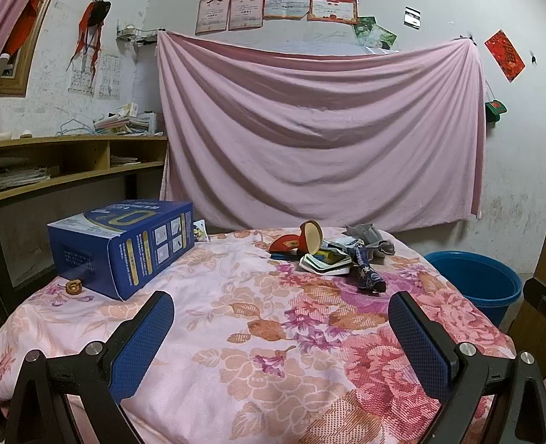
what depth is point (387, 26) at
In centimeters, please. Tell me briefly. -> The range from the camera to point (387, 26) is 100.0 cm.
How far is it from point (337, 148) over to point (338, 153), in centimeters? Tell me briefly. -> The real-world distance between point (337, 148) and point (338, 153) is approximately 2.6 cm.
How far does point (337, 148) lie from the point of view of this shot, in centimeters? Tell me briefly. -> The distance between the lens and point (337, 148) is 119.0 cm.
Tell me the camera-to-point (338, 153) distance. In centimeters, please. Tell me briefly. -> Point (338, 153) lies at roughly 119.2 cm from the camera.
